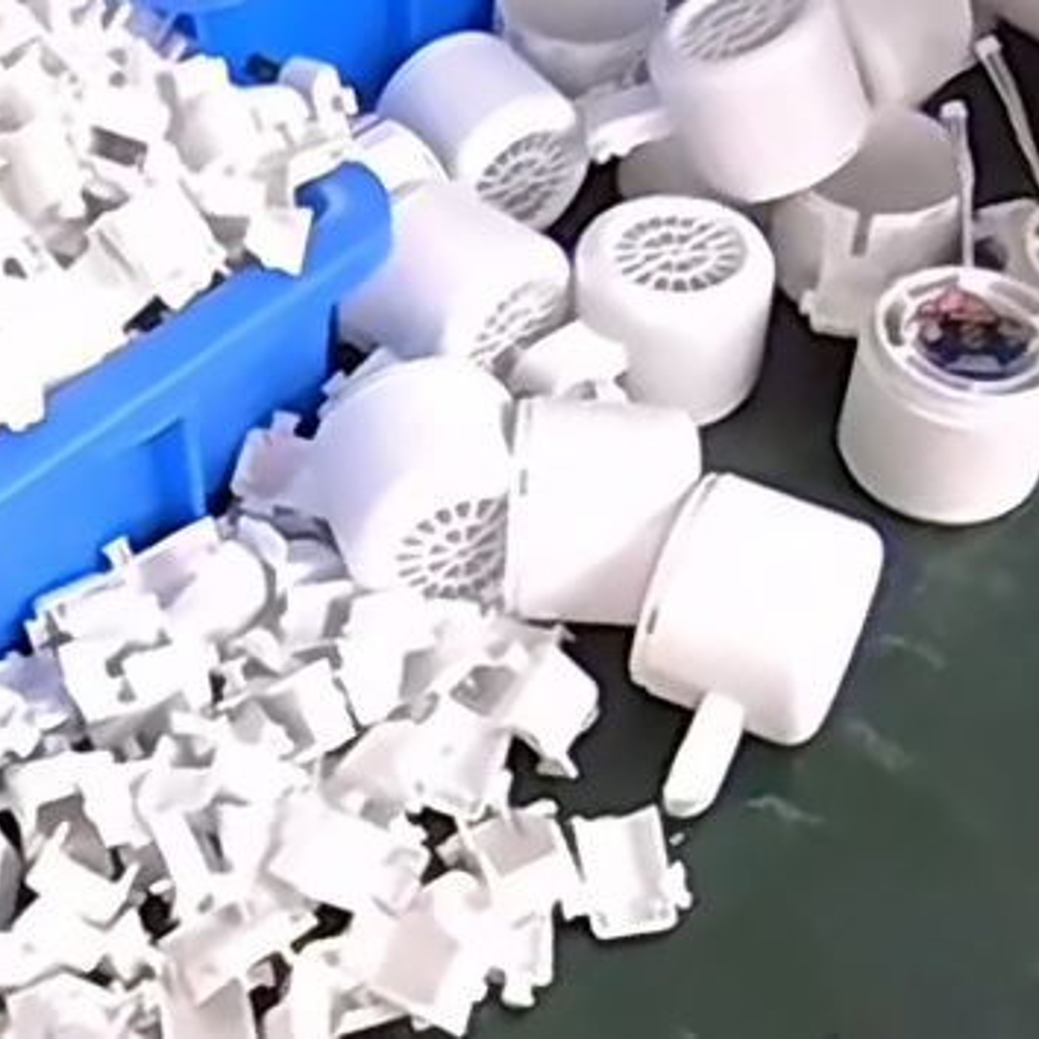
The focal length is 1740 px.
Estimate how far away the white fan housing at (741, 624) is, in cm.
43.2
